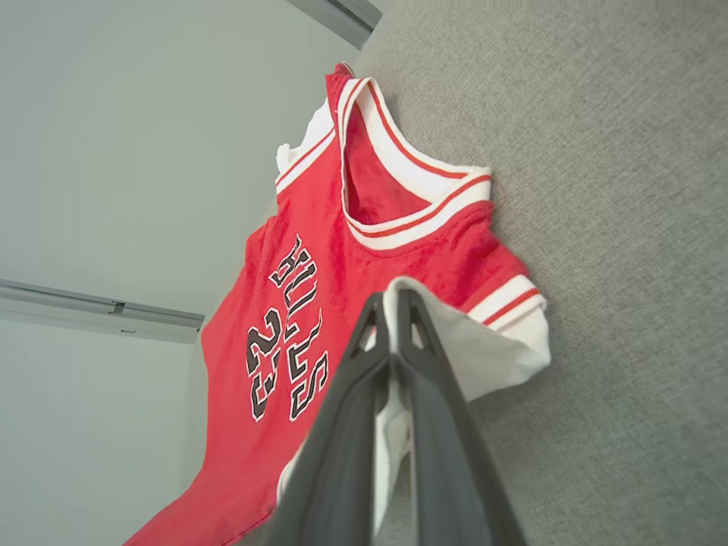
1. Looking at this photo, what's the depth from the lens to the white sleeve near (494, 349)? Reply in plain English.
The depth is 12.3 centimeters.
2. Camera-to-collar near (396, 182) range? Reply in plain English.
I'd say 24.1 centimeters.
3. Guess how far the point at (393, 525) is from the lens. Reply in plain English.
19.6 centimeters or so.
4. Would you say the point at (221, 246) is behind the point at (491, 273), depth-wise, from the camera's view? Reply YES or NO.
YES.
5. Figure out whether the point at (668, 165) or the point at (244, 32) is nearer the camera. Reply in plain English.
The point at (668, 165) sits closer.
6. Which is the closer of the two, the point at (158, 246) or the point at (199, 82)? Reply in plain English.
Going with the point at (199, 82).
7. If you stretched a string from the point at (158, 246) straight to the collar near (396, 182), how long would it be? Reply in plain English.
It's about 96.9 centimeters.
